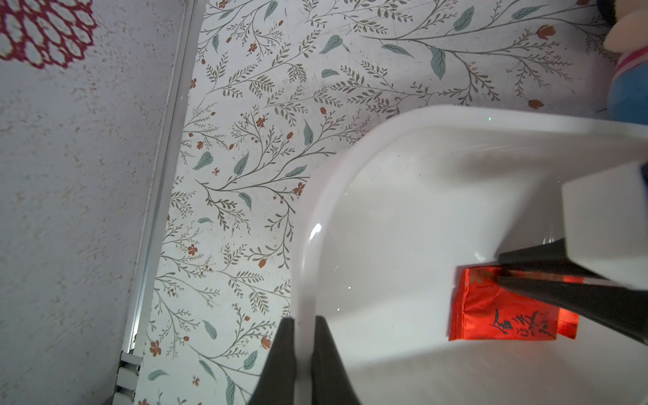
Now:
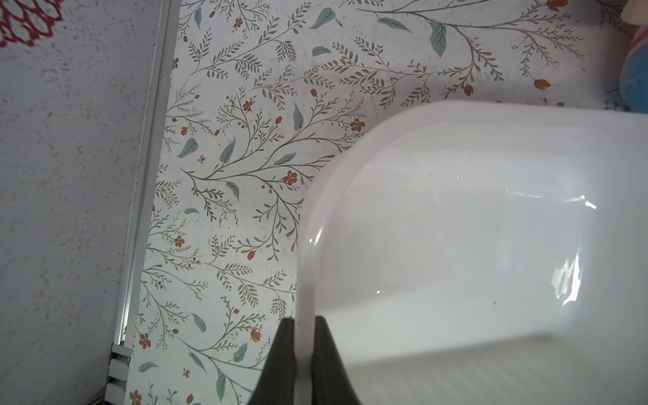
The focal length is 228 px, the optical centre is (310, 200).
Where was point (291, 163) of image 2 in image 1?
[301, 175]
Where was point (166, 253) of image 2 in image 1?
[180, 261]
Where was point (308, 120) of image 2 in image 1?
[318, 136]
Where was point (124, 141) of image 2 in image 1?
[141, 154]
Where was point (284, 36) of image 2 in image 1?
[295, 60]
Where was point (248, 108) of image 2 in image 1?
[261, 125]
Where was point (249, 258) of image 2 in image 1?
[260, 266]
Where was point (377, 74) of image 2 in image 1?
[382, 94]
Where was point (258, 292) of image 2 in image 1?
[269, 300]
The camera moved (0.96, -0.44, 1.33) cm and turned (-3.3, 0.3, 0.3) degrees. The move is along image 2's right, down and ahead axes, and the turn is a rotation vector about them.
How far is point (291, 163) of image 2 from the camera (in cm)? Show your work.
Same point in image 1: (301, 175)
Lens distortion: small
With the camera's turn undone = (301, 175) rotated by (3.3, -0.3, -0.3) degrees = (300, 162)
Disparity in x = 300 - 291 = 9 px, too small to triangulate
Depth by eye ~ 26.4 cm
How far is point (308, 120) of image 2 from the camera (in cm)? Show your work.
Same point in image 1: (318, 136)
Lens distortion: small
With the camera's turn undone = (318, 136) rotated by (3.3, -0.3, -0.3) degrees = (317, 122)
Disparity in x = 317 - 308 = 9 px, too small to triangulate
Depth by eye ~ 26.3 cm
